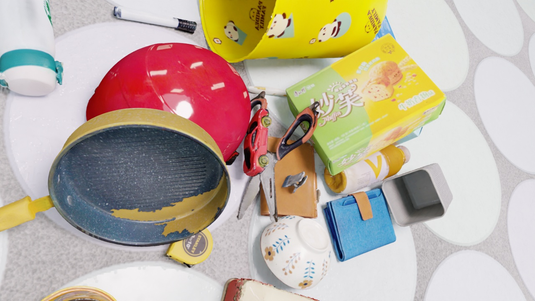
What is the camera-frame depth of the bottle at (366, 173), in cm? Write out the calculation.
Edge pixels: (326, 184), (409, 155)
Actual size parallel to the image plane: about 16.3 cm
Apparent size = sqrt((409 - 326)^2 + (184 - 155)^2) = 88 px
Focal length: about 380 px
Distance from the camera = focal length * actual size / apparent size = 380 * 16.3 / 88 = 70.4 cm
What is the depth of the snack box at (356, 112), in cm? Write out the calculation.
Edge pixels: (313, 146), (433, 81)
Actual size parallel to the image plane: about 22.7 cm
Apparent size = sqrt((433 - 313)^2 + (146 - 81)^2) = 136 px
Distance from the camera = focal length * actual size / apparent size = 380 * 22.7 / 136 = 63.4 cm
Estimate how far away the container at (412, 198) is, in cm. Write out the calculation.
Edge pixels: (388, 206), (448, 186)
Actual size parallel to the image plane: about 11.9 cm
Apparent size = sqrt((448 - 388)^2 + (206 - 186)^2) = 63 px
Distance from the camera = focal length * actual size / apparent size = 380 * 11.9 / 63 = 71.8 cm
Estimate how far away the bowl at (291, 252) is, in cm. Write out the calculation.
Edge pixels: (295, 215), (295, 288)
Actual size parallel to the image plane: about 10.9 cm
Apparent size = 288 - 215 = 73 px
Distance from the camera = focal length * actual size / apparent size = 380 * 10.9 / 73 = 56.7 cm
